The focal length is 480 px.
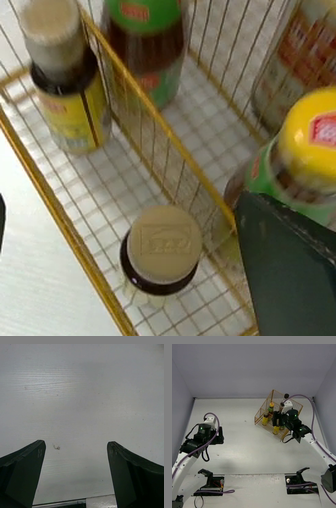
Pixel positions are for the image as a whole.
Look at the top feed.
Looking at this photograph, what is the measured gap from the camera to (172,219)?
7.25 inches

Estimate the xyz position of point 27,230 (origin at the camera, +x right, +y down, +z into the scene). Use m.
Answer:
(-0.109, 0.048, 0.368)

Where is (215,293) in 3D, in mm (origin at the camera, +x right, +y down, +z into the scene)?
(34, 90, 359)

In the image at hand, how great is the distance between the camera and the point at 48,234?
0.368 metres

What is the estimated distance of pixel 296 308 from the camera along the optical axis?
104 millimetres

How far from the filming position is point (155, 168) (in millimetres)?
379

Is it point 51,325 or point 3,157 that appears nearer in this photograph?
point 51,325

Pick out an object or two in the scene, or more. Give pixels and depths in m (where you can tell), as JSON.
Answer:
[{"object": "yellow wire rack", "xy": [56, 210]}, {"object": "tan cap", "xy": [160, 250], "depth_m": 0.180}]

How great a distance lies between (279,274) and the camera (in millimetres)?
114

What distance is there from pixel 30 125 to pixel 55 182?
54 mm

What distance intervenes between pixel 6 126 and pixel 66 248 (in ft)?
0.407

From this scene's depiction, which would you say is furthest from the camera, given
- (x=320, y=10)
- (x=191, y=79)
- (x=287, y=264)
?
(x=191, y=79)

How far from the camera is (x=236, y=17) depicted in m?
0.411

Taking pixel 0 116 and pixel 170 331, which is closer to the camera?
pixel 0 116

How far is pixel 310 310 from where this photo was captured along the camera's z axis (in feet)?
0.314

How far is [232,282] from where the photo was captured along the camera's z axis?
358mm

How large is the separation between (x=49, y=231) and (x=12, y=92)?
0.406ft

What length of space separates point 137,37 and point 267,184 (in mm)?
103
